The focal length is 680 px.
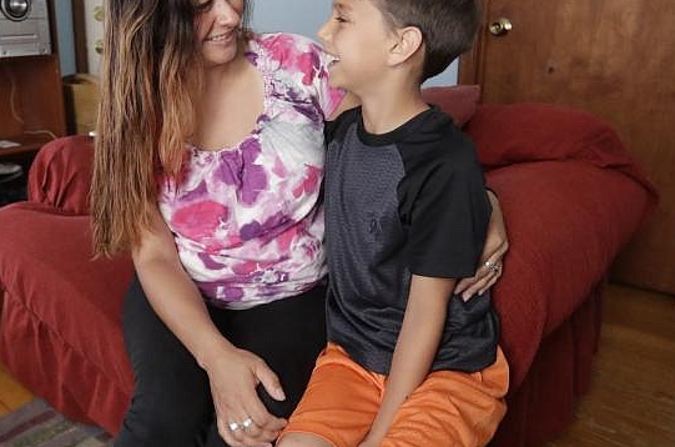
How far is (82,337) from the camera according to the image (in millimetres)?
1297

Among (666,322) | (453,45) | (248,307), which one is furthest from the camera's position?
(666,322)

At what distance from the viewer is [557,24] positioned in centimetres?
232

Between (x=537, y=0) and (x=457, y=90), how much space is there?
728 mm

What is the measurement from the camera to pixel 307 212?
1.15m

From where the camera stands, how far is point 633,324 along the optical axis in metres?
2.22

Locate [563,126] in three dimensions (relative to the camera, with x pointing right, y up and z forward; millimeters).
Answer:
(569, 245, 1727)

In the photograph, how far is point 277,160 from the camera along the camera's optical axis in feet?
3.65

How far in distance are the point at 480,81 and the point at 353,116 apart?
1527 millimetres

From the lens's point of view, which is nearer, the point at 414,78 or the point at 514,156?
the point at 414,78

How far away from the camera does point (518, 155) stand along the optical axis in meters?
1.72

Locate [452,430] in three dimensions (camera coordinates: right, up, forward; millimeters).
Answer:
(150, -270, 909)

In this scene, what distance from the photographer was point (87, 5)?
2.86 meters

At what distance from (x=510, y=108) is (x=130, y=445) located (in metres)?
1.32

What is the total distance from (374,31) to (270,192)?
311 millimetres

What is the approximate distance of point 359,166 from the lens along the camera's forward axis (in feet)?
3.33

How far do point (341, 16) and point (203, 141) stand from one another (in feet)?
1.04

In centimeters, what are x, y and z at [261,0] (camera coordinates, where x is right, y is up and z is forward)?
(-33, 97, 291)

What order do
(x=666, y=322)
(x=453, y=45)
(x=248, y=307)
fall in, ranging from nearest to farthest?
1. (x=453, y=45)
2. (x=248, y=307)
3. (x=666, y=322)

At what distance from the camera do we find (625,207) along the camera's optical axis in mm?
1613

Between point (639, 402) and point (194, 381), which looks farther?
point (639, 402)

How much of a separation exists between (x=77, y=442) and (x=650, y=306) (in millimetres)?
1847
